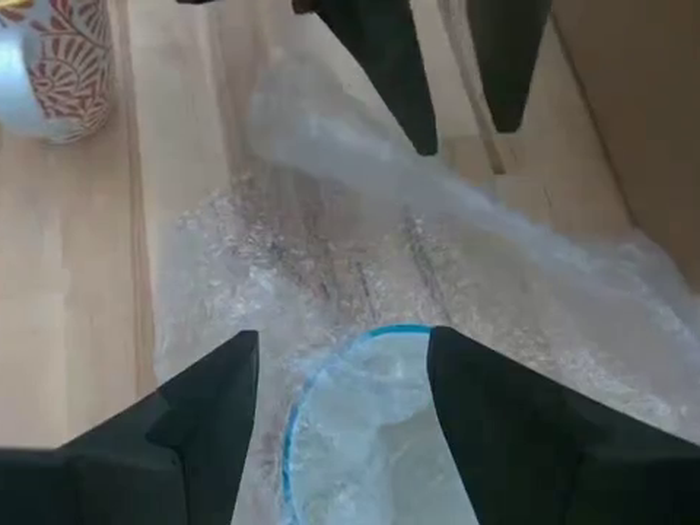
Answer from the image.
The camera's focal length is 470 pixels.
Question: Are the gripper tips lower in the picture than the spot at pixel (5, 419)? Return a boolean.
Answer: False

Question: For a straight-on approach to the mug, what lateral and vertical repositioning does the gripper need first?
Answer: 0.120 m to the left, then 0.071 m up

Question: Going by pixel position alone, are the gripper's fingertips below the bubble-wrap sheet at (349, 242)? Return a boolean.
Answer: True

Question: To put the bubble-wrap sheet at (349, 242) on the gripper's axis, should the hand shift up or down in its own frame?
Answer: Down

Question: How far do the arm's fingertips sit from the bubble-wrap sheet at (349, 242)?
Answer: About 0.165 m

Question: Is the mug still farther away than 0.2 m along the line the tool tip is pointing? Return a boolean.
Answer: False

